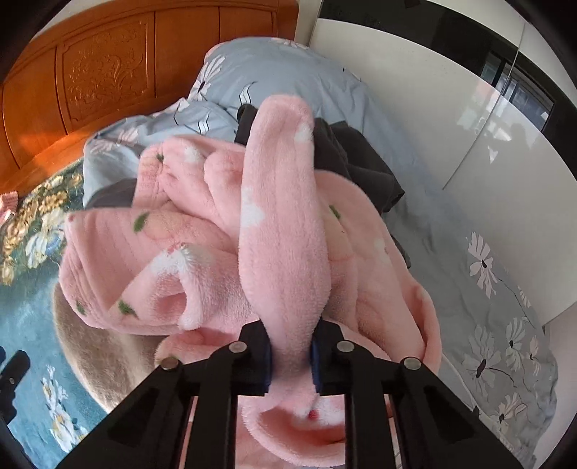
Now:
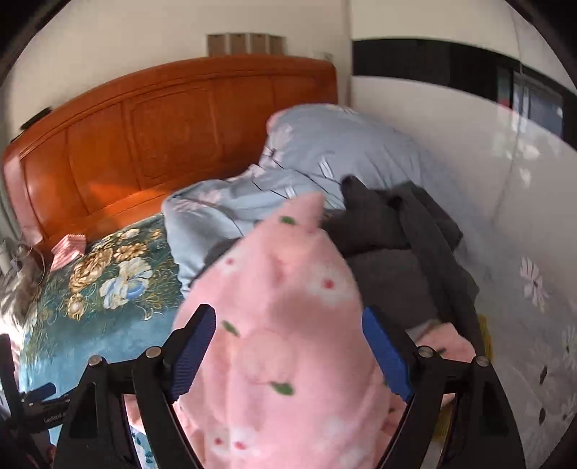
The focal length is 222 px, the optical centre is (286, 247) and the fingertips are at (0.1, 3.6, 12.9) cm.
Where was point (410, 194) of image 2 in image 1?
[321, 126]
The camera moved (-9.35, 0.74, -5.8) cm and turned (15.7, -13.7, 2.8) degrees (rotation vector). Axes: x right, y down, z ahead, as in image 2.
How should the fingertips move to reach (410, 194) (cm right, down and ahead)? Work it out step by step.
In image 1: (321, 126)
Lens distortion: too large to triangulate
Estimated depth ≈ 27.9 cm
Right of the camera ≈ 18.0 cm
Down from the camera ≈ -7.7 cm
From the fingertips = (right, down, depth) - fingertips = (18.0, -7.7, 27.9) - (0.1, 3.6, 12.9) = (17.9, -11.3, 15.0) cm
Would closing now pinch that exact spot? no
